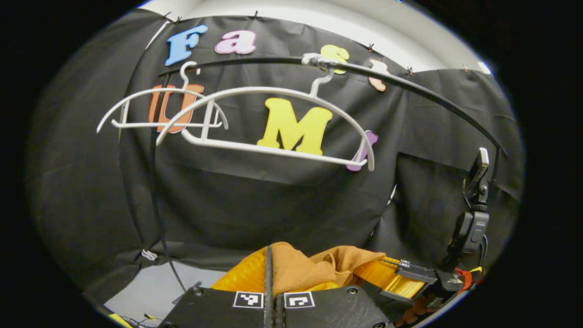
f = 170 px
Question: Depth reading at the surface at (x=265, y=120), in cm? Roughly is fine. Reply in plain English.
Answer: About 79 centimeters.

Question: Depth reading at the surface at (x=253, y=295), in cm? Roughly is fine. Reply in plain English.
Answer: About 6 centimeters.

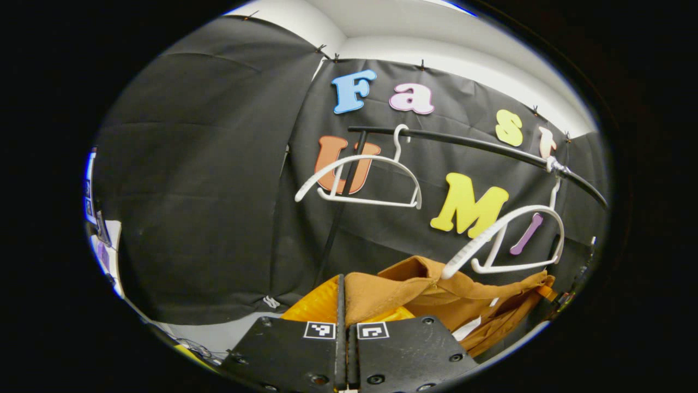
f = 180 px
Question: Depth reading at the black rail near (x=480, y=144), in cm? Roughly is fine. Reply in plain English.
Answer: About 21 centimeters.

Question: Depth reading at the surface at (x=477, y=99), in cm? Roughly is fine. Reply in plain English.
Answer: About 58 centimeters.

